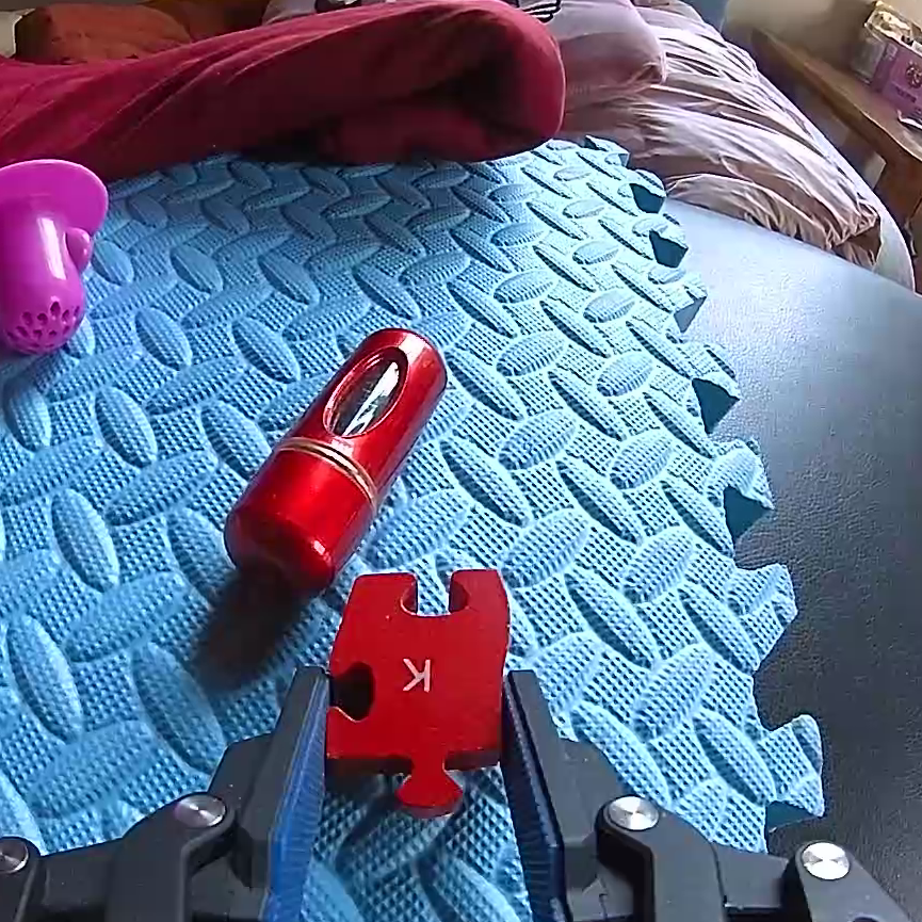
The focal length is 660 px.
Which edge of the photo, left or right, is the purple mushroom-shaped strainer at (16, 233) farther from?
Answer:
right
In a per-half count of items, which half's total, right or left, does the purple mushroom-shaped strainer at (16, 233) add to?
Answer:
left
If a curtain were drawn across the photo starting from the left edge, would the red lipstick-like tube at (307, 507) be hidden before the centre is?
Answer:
yes
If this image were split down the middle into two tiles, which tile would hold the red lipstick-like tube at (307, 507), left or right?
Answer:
left
